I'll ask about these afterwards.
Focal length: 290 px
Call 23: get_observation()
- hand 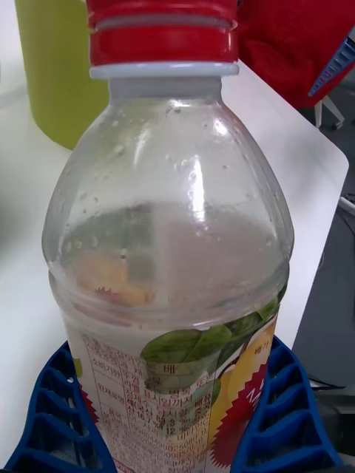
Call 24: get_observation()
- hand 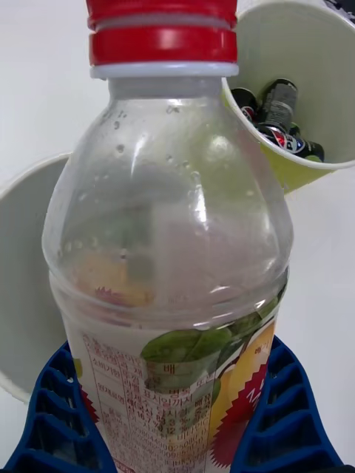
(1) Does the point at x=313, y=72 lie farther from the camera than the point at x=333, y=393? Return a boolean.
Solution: false
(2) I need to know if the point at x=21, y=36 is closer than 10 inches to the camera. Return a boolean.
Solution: false
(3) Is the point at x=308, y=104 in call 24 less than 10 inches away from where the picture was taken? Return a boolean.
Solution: false
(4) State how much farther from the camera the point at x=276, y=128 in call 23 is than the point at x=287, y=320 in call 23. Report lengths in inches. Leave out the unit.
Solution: 8.2
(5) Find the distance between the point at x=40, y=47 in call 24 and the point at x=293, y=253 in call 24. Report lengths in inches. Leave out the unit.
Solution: 21.0
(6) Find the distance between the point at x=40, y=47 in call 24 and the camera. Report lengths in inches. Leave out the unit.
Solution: 17.8
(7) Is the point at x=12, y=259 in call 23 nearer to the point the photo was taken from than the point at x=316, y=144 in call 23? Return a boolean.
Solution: true
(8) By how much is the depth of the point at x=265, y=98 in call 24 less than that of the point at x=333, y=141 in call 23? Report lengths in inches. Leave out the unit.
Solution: 78.5
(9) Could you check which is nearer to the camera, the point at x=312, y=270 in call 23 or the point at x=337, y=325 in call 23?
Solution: point at x=312, y=270 in call 23
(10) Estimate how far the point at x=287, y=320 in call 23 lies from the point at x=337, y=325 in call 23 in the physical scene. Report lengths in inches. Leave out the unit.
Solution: 56.4
